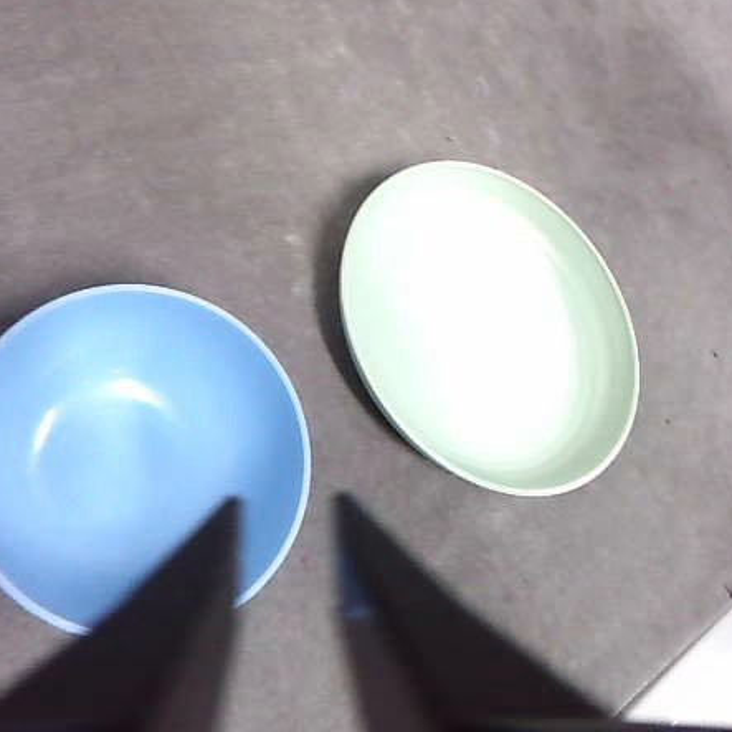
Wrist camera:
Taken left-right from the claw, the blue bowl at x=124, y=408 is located 8cm to the left.
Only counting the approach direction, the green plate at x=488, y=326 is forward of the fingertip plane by 32cm.
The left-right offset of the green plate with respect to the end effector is 12cm to the right.
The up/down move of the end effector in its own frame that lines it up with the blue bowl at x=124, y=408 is 8cm down.
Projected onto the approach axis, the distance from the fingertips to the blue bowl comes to 20cm.
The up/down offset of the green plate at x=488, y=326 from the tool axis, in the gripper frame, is 8cm down.
